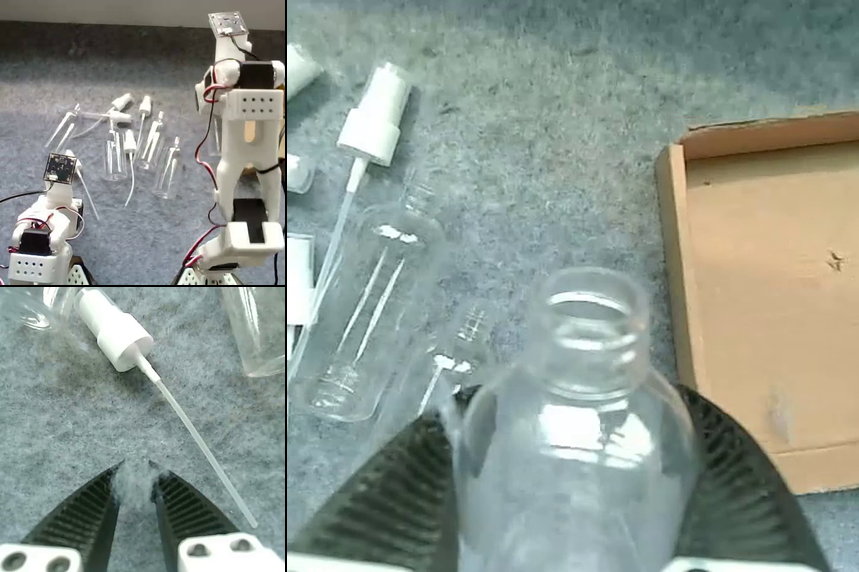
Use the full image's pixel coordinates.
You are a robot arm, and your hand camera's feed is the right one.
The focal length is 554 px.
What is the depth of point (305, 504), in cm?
26.9
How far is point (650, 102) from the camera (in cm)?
25.7
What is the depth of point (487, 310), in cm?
26.4
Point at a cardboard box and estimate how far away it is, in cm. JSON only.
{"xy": [810, 284], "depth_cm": 26.4}
